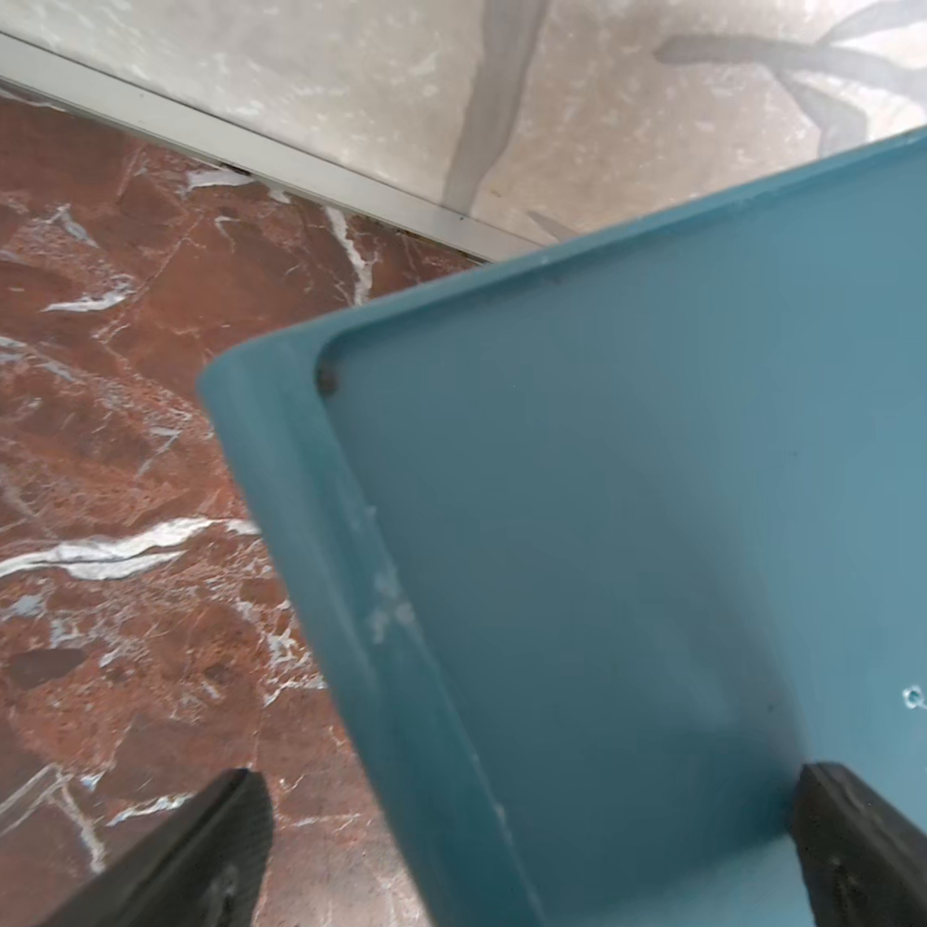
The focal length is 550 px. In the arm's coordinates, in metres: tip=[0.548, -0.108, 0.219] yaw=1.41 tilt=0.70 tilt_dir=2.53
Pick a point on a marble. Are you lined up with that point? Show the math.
Marble: at (31, 648)
Going straight down, the gripper lands at: (530, 795)
Gap right in the picture: about -0.156 m
Gap up in the picture: about 0.006 m
Picture right, in the arm's axes = (cos(yaw), sin(yaw)) = (cos(1.41), sin(1.41)) = (0.160, 0.987)
Picture up, in the arm's axes = (-sin(yaw), cos(yaw)) = (-0.987, 0.160)
Move = gap right * picture right + gap up * picture up = -0.156 * (0.160, 0.987) + 0.006 * (-0.987, 0.160) = (-0.031, -0.153) m
Goal = tip + move = (0.548, -0.108) + (-0.031, -0.153) = (0.517, -0.261) m
Distance to move = sqrt((-0.031)^2 + (-0.153)^2) = 0.156 m
Lined up (within 0.02 m)? 0.156 >= 0.02, so no
